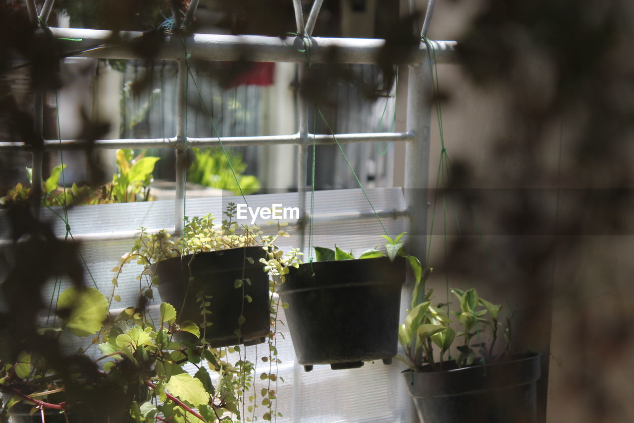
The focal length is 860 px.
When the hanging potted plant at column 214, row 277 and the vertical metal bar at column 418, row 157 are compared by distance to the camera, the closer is the hanging potted plant.
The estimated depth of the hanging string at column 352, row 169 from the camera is four feet.
